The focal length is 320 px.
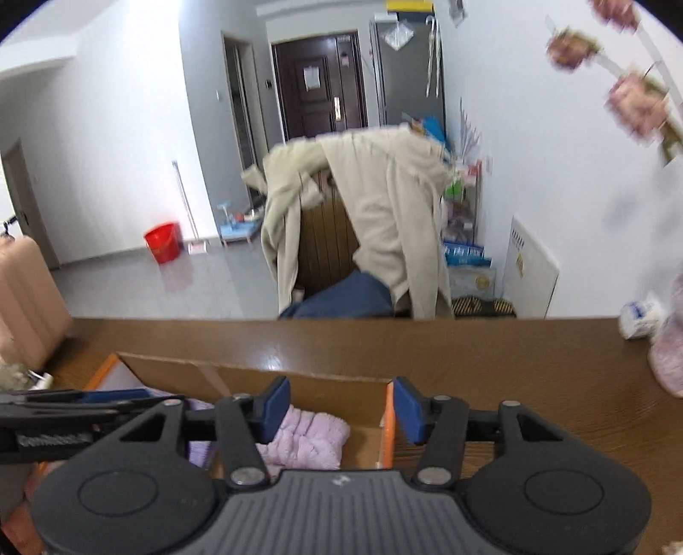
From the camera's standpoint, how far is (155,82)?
1.74m

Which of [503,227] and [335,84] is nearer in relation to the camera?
[503,227]

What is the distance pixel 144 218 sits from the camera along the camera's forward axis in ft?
8.32

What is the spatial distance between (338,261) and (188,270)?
1.90 m

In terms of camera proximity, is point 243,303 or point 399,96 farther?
point 399,96

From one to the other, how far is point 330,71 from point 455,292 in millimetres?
3757

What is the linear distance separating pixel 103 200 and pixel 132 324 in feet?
10.02

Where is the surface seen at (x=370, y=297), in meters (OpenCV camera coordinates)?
(0.067, -0.027, 0.789)

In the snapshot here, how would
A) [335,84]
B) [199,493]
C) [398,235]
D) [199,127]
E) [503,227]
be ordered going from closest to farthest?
[199,493] → [398,235] → [503,227] → [199,127] → [335,84]

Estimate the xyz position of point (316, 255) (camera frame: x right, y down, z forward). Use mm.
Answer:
(-79, -153, 913)

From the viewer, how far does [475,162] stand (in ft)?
5.01

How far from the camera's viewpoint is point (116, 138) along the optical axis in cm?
203.1

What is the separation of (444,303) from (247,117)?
11.106 feet

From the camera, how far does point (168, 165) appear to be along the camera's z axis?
221.5 centimetres

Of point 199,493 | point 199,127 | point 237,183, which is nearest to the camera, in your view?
point 199,493

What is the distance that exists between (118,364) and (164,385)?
6.6cm

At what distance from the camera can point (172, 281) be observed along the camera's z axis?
88.46 inches

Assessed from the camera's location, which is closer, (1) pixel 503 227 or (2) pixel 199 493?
(2) pixel 199 493

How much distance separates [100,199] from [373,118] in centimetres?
342.3

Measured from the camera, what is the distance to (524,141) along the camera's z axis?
0.88 meters

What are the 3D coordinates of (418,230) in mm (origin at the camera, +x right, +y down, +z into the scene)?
(194, -201, 793)

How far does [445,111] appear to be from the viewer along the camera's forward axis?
83.82 inches

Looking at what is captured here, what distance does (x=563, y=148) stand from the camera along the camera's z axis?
0.63 metres
